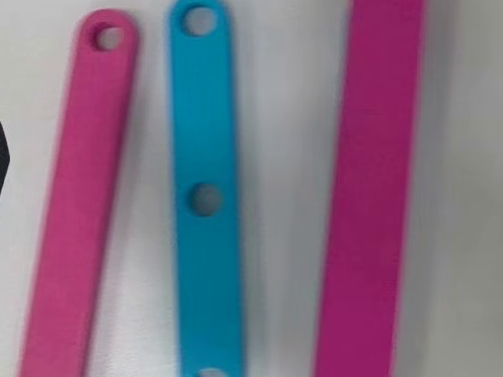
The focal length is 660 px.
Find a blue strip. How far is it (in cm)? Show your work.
Position in the image: (210, 261)
Endpoints: (174, 205), (239, 203)
Size in the image = √((239 − 174)² + (205 − 203)²) = 65 px
True size ≈ 1.8 cm
Distance = focal length × true size / size in the image = 660 × 1.8 / 65 = 18.3 cm
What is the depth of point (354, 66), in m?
0.173
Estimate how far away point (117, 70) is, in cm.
18.9
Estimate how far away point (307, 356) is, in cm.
17.8
